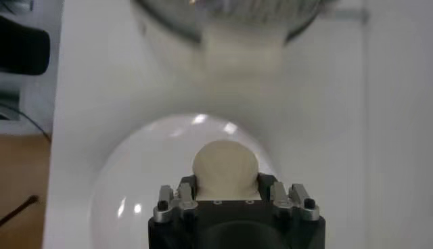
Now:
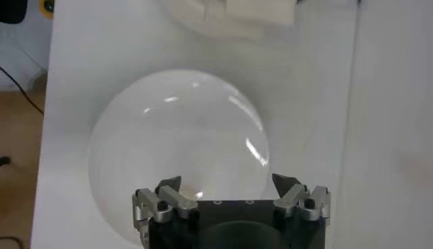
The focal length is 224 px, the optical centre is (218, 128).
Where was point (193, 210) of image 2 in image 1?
on the gripper
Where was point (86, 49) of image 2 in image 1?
[86, 103]
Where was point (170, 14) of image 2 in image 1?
[165, 60]
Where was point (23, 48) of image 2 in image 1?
[44, 96]
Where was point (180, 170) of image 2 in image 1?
hidden
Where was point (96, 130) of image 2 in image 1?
[96, 183]
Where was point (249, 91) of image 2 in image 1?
[251, 126]
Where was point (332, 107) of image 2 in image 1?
[345, 134]
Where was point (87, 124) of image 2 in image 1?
[89, 176]
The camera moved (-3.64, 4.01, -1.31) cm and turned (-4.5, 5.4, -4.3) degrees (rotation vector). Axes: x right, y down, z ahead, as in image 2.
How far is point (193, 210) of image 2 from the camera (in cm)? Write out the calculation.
Match in image 1: it moves with the camera, so can't triangulate
Depth: about 14.9 cm
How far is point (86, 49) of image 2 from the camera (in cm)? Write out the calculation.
Match in image 1: (86, 103)
Lens distortion: small
Corrected for the turn = (86, 103) rotated by (4.5, -5.4, 4.3) degrees = (57, 71)
Shift in x = 57 - 86 = -29 px
Pixels from centre = 57 - 218 = -161 px
Depth = (focal length * move right - pixels from centre * move ahead) / shift = (224 * (-3.64) - (-161) * (-1.31)) / (-29) = (-815.36 - 210.91) / (-29) = -1026.27 / (-29) = 35.4 cm
